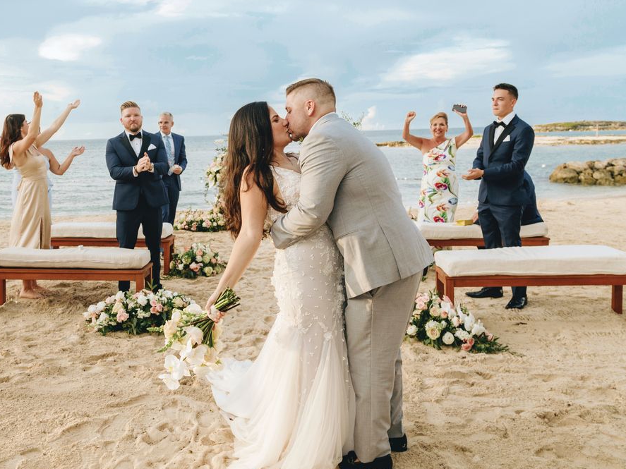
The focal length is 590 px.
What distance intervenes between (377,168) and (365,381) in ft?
3.65

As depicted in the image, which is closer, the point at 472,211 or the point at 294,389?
the point at 294,389

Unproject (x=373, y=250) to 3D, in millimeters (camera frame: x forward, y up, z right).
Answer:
(2945, -81, 302)

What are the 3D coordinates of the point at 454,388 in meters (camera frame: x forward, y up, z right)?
(4.56, -1.19, 1.09)

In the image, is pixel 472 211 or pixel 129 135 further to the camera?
pixel 472 211

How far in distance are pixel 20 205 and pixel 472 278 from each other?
16.8 feet

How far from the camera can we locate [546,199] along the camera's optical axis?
19.5m

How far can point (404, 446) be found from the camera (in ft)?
11.6

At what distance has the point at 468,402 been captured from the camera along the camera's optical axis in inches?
170

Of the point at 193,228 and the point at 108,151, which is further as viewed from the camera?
the point at 193,228

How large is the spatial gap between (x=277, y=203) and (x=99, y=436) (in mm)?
2010

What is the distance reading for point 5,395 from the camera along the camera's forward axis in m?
4.35

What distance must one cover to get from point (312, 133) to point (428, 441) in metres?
2.12

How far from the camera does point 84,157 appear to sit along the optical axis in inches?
2209

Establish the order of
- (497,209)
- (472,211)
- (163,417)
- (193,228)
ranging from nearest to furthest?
1. (163,417)
2. (497,209)
3. (193,228)
4. (472,211)

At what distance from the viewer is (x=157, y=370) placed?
490 centimetres

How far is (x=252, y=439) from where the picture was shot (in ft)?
11.1

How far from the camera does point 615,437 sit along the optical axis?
379 cm

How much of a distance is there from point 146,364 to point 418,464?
2609 millimetres

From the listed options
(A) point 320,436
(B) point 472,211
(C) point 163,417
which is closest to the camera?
(A) point 320,436

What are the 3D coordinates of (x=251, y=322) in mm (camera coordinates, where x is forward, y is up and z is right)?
(6255, -942, -658)

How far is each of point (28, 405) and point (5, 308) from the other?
9.02 feet

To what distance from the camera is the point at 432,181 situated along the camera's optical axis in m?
8.40
